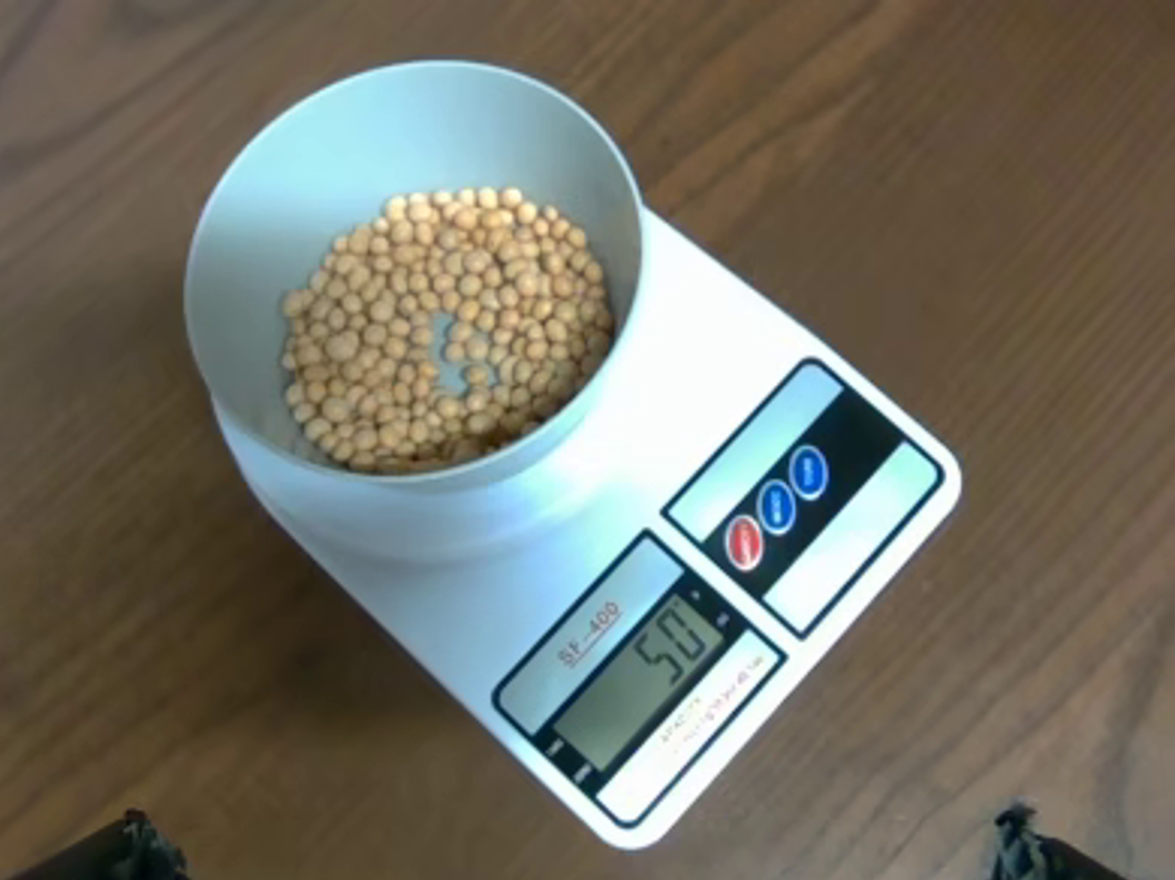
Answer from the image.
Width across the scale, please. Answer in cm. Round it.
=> approx. 15 cm
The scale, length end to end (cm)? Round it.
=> approx. 21 cm
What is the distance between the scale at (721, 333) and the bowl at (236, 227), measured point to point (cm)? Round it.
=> approx. 14 cm
